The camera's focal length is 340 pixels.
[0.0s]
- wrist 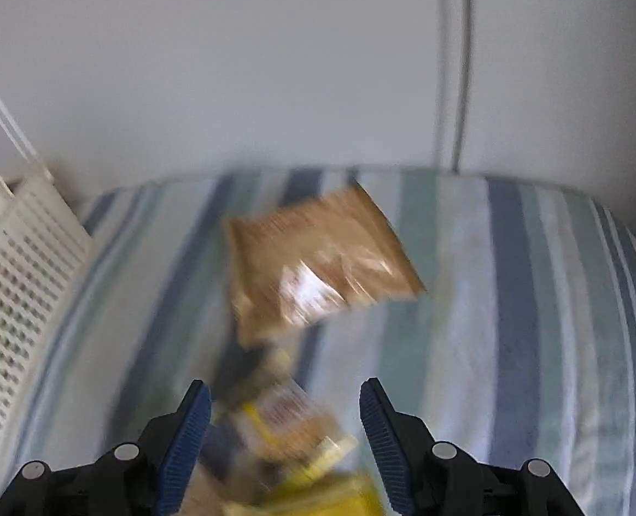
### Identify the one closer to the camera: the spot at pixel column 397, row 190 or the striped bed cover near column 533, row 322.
striped bed cover near column 533, row 322

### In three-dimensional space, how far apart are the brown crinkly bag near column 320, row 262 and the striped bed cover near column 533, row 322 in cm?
14.3

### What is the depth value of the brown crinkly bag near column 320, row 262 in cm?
18.1

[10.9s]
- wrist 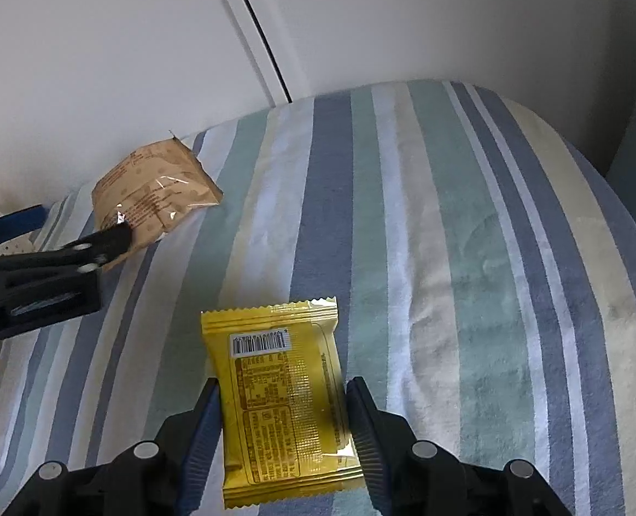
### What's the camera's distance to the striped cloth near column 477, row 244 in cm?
16.3

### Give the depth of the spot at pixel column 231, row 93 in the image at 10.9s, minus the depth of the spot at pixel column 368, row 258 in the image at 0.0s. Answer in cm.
9.5

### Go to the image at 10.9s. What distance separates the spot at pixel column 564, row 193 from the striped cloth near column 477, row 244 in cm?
8.0

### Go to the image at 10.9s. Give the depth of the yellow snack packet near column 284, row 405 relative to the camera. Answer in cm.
10.8

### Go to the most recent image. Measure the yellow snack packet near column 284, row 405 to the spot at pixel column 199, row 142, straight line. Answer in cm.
26.6

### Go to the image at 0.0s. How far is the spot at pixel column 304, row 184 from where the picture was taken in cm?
27.6

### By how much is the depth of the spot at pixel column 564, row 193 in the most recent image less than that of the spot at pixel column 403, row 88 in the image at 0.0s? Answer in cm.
5.2

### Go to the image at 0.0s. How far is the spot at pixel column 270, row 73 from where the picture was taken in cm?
22.1

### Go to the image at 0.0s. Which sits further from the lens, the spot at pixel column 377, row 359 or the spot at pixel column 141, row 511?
spot at pixel column 377, row 359

